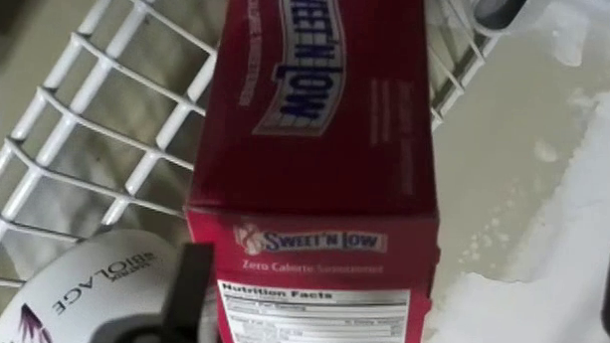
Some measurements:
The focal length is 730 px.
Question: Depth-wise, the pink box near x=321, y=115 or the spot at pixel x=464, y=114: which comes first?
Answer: The pink box near x=321, y=115

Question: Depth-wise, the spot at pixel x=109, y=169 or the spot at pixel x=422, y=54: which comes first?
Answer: The spot at pixel x=422, y=54

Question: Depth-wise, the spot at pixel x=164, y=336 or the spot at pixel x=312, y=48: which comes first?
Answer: The spot at pixel x=164, y=336

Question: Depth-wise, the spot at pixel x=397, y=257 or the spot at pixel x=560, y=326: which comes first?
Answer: The spot at pixel x=397, y=257

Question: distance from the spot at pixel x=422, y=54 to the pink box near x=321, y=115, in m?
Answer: 0.039 m

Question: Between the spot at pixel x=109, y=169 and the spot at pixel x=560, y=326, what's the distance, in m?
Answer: 0.333 m

